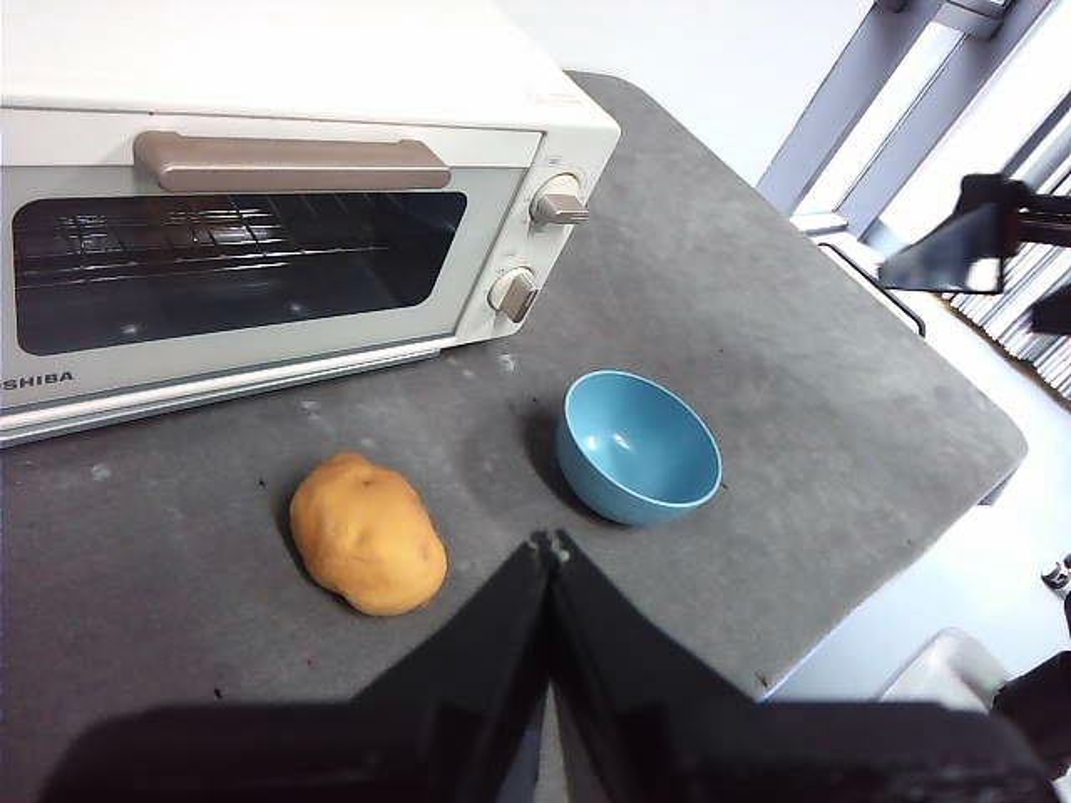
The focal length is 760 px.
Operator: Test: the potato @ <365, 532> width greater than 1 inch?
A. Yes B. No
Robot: A
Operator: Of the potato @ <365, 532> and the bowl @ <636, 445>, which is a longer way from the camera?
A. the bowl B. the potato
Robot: A
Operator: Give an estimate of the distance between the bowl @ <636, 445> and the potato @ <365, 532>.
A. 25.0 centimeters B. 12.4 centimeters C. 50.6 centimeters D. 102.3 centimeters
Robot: A
